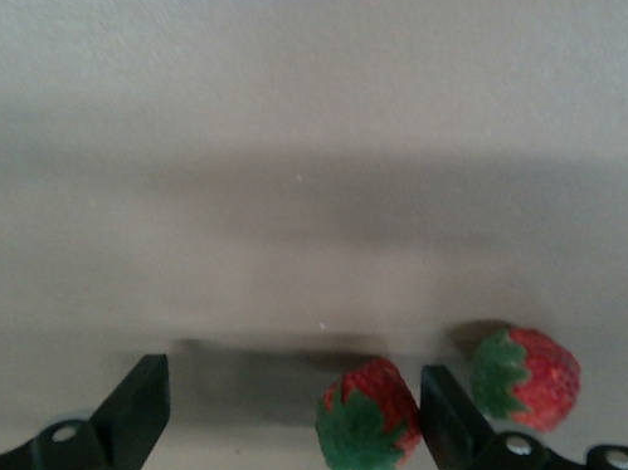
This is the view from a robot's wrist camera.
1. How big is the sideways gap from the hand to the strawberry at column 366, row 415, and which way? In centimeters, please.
Right by 2.0 centimeters
